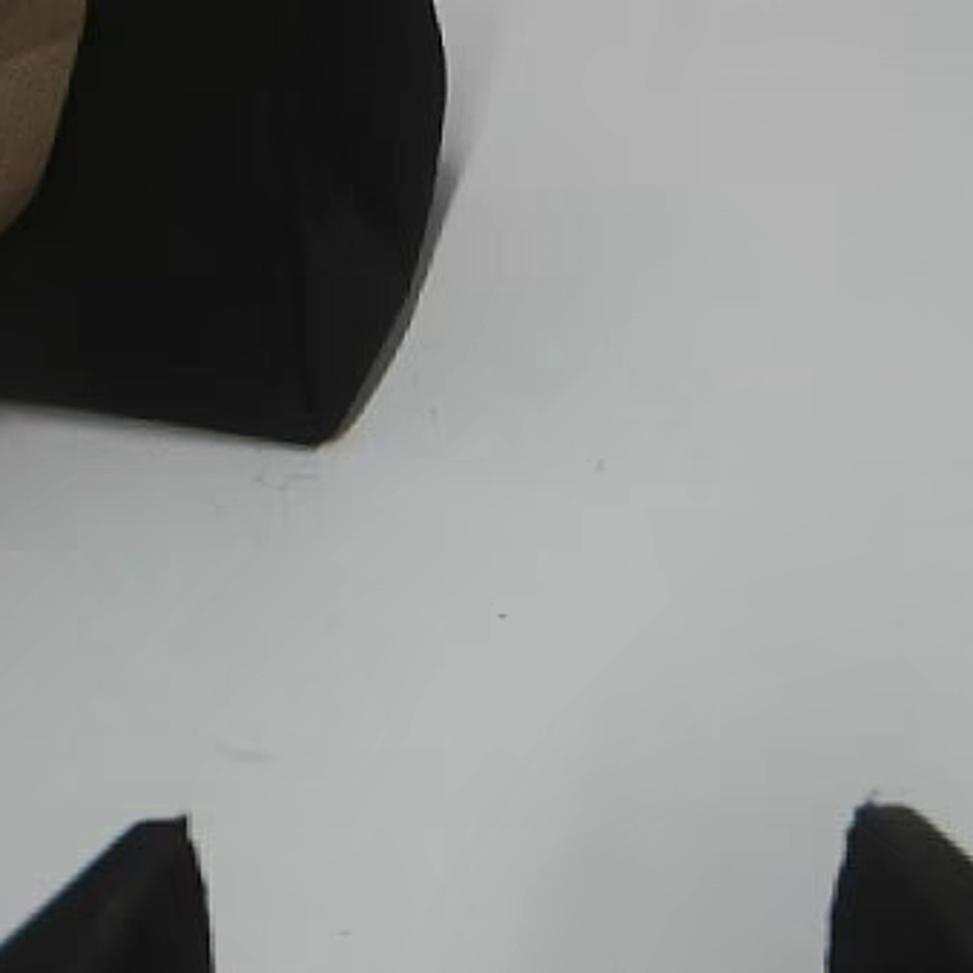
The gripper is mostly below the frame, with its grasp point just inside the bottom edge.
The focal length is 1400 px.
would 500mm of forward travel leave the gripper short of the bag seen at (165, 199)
No.
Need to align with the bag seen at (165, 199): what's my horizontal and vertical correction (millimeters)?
92mm to the left / 23mm up.
